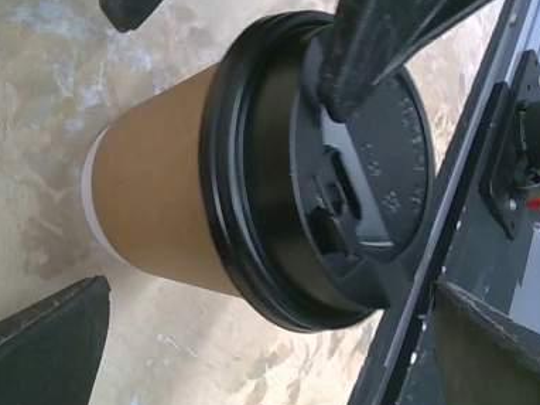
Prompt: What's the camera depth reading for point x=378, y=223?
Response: 14.7 cm

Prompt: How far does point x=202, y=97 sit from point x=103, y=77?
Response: 7.9 cm

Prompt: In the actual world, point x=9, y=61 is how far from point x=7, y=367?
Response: 12.0 cm

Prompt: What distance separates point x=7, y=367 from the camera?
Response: 9.7 cm

